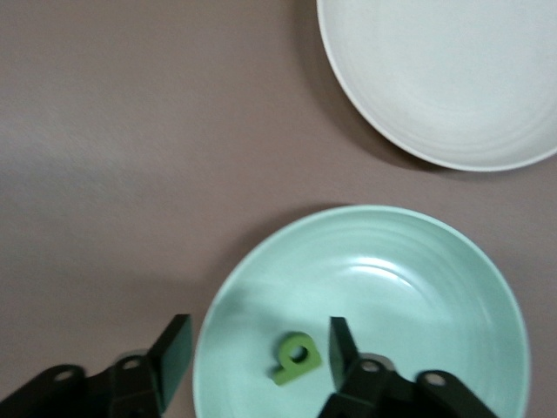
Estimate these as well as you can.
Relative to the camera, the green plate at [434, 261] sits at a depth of 211 mm.
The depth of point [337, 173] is 219 mm.
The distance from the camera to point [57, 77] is 201 mm.
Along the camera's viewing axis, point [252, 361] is 207 mm out.
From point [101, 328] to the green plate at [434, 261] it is 212 mm.
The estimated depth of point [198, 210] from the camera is 211 mm.
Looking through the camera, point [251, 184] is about 214 mm away.
